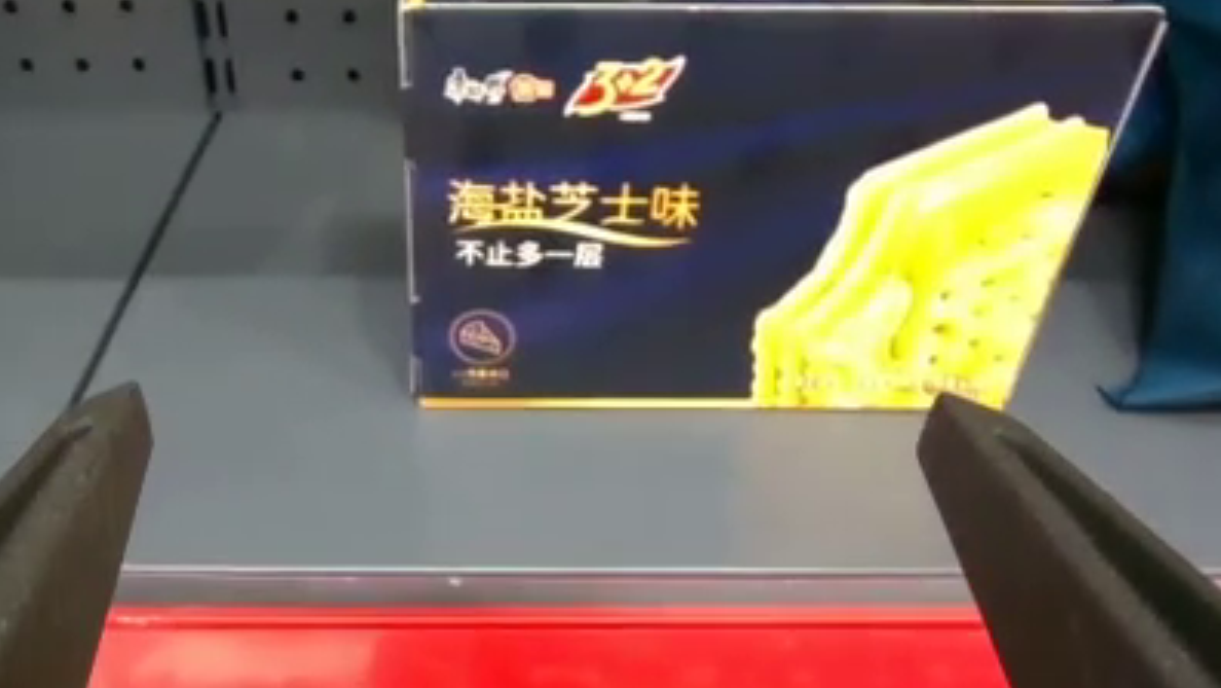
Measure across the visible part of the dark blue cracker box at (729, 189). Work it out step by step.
Physical span ≈ 16.3 cm
Edge pixels: (409, 186), (1094, 193)
Apparent span = sqrt((1094 - 409)^2 + (193 - 186)^2) = 685 px
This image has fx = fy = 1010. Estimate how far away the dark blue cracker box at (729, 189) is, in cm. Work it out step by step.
Distance from the camera = focal length * physical span / apparent span = 1010 * 16.3 / 685 = 24.0 cm
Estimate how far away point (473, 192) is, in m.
0.24
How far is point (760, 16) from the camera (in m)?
0.21
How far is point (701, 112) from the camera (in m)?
0.23
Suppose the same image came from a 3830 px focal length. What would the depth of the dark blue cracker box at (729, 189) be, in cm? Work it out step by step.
Distance from the camera = focal length * physical span / apparent span = 3830 * 16.3 / 685 = 91.1 cm
